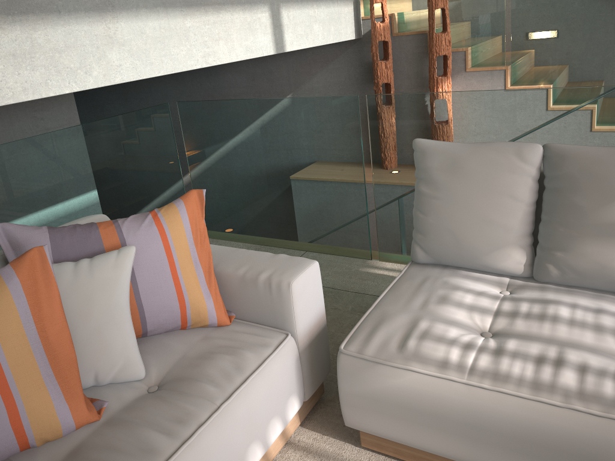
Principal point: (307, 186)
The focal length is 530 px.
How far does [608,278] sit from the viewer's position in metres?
1.76

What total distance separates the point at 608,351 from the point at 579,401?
27cm

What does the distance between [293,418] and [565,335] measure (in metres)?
0.94

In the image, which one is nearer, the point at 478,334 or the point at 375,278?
the point at 478,334

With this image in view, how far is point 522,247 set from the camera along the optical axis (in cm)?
194

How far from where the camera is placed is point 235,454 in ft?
4.93

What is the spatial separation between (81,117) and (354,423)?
667 cm

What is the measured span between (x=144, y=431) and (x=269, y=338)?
50cm

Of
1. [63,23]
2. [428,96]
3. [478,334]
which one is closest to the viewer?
[478,334]

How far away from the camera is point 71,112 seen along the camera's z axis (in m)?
4.22

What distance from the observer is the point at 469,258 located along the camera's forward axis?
201 centimetres

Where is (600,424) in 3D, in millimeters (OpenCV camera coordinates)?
(712, 581, 1291)

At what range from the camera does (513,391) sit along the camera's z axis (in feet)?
4.60

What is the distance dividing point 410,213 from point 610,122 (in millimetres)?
1063

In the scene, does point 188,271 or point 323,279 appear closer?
point 188,271

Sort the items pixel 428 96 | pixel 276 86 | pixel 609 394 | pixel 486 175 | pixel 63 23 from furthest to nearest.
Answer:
pixel 276 86 > pixel 428 96 > pixel 63 23 > pixel 486 175 > pixel 609 394

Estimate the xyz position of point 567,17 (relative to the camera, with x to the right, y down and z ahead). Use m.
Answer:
(2.01, -1.30, 4.11)

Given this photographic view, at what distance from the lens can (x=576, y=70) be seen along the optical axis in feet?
13.7

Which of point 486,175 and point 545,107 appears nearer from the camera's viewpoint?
point 486,175

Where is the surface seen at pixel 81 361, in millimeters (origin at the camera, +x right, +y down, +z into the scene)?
(-659, 512, 1546)

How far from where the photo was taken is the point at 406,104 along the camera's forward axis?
274 cm

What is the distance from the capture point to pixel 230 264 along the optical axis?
6.29 ft

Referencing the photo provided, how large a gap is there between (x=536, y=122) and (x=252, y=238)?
1928mm
